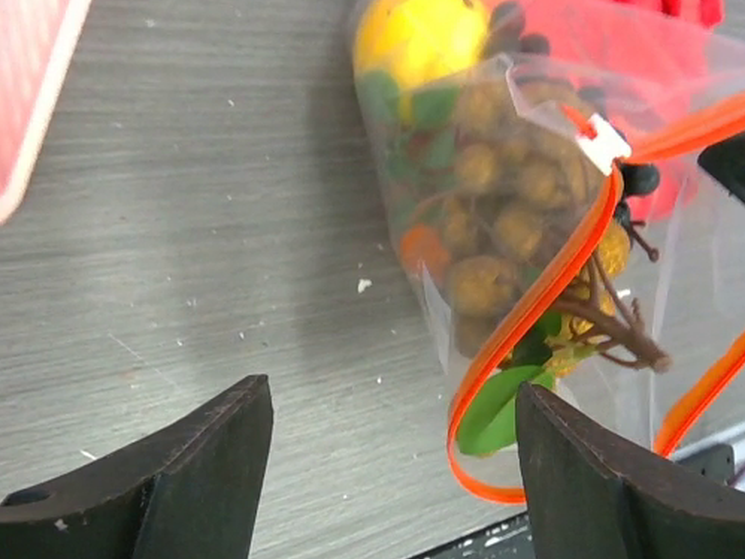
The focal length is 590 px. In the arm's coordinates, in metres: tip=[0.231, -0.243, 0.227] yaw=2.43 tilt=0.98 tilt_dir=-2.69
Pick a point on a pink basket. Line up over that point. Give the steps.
Pink basket: at (3, 23)
Going straight down, the gripper lands at: (208, 346)
Offset right in the picture: about -0.096 m
Offset up in the picture: about 0.155 m
Picture right, in the arm's axes = (cos(yaw), sin(yaw)) = (cos(2.43), sin(2.43)) = (-0.757, 0.653)
Picture up, in the arm's axes = (-sin(yaw), cos(yaw)) = (-0.653, -0.757)
Move = offset right * picture right + offset up * picture up = -0.096 * (-0.757, 0.653) + 0.155 * (-0.653, -0.757) = (-0.029, -0.180) m
New position = tip + move = (0.231, -0.243) + (-0.029, -0.180) = (0.202, -0.423) m
Distance to move = sqrt((-0.029)^2 + (-0.180)^2) = 0.182 m
Lined up already (within 0.02 m)? 0.182 >= 0.02, so no
